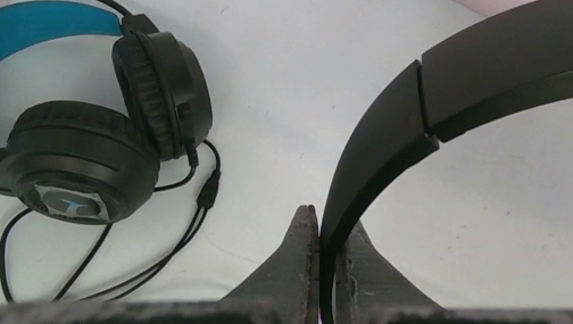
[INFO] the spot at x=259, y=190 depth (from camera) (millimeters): 448
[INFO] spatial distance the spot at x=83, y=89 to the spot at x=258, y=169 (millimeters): 168
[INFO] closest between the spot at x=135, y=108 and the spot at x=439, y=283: spot at x=135, y=108
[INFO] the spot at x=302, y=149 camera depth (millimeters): 472
